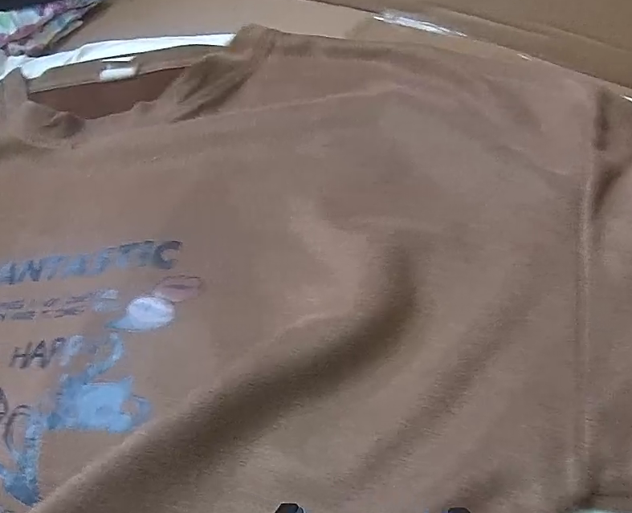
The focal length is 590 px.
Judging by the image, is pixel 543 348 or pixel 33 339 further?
pixel 33 339

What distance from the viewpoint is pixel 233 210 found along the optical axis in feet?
0.918

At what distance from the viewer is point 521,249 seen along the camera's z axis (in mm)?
241

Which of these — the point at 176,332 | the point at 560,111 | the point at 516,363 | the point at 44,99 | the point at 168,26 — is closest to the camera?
the point at 516,363

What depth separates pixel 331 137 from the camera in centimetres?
30.4

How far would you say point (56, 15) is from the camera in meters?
0.521

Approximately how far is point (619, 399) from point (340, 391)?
101 millimetres

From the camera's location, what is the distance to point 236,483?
192 mm

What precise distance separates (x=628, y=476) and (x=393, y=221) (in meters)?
0.142

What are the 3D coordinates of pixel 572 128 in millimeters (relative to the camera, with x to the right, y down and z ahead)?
(128, -71, 285)

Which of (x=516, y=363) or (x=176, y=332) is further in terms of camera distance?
(x=176, y=332)

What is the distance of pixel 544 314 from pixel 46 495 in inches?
8.04

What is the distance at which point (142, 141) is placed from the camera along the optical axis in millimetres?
328

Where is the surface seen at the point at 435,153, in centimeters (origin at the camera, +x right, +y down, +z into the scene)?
(5.6, -5.1, 28.5)

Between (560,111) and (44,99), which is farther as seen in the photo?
(44,99)

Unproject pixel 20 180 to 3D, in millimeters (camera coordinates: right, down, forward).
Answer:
(-177, -53, 329)

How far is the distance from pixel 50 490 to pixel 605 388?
21.1 centimetres

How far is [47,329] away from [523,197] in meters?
0.222

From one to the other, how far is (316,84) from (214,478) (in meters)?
0.227

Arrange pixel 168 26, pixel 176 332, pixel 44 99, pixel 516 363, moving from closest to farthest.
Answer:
pixel 516 363 → pixel 176 332 → pixel 44 99 → pixel 168 26

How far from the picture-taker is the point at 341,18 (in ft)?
1.497

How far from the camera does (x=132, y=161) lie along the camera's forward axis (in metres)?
0.318

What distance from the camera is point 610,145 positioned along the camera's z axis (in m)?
0.277
